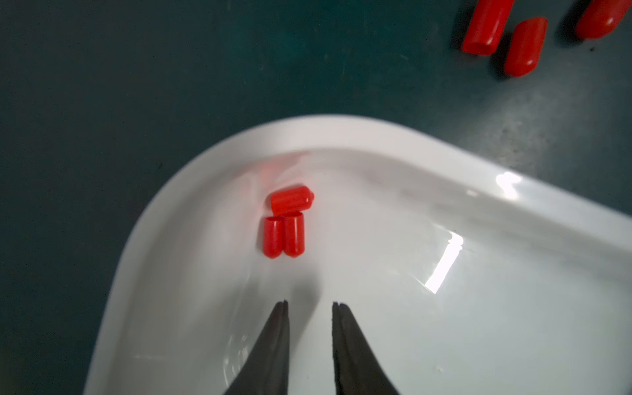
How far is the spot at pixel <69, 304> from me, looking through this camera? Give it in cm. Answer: 12.2 cm
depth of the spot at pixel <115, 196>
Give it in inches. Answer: 4.5 in
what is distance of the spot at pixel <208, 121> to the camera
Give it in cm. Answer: 10.6 cm
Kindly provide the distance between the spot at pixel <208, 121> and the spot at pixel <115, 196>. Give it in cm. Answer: 6.2 cm
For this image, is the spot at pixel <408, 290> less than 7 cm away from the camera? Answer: No
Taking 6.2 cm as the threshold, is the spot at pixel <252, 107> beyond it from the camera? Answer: Yes
